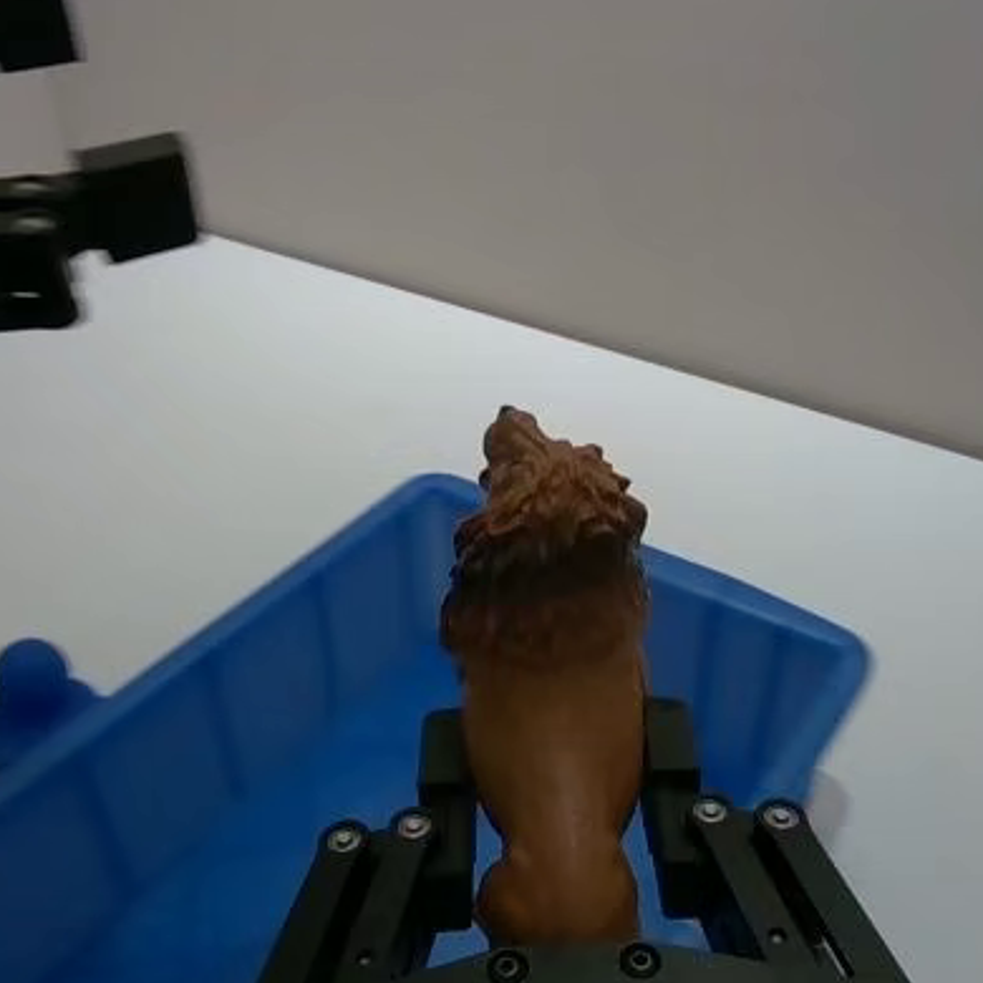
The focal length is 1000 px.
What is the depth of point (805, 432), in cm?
53.3
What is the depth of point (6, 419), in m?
0.54
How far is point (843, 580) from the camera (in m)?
0.44
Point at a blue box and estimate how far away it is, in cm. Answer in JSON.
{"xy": [81, 923], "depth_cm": 28.9}
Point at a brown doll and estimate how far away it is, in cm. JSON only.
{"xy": [545, 608], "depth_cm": 15.3}
